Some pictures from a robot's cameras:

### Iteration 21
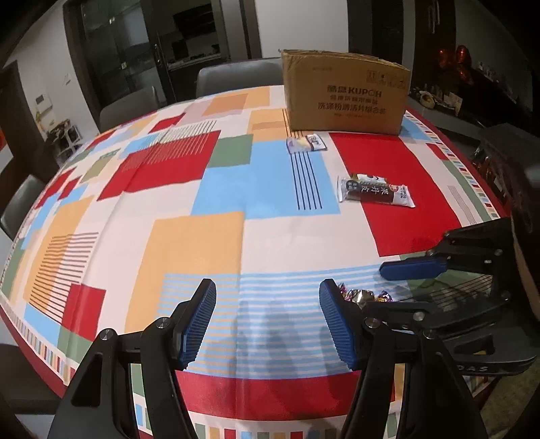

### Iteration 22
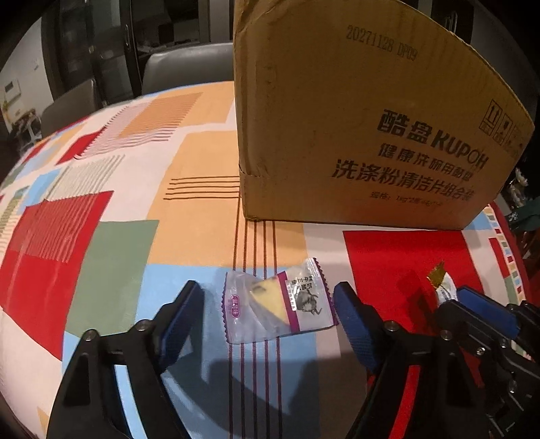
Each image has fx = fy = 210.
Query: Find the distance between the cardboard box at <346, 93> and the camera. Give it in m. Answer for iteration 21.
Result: 0.286
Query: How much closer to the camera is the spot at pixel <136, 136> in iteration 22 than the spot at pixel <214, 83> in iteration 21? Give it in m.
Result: 0.409
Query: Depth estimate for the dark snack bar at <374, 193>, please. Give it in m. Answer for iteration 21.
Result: 0.230
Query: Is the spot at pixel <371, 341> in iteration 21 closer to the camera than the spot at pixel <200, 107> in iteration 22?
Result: yes
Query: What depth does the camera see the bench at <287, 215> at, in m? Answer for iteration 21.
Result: 0.238
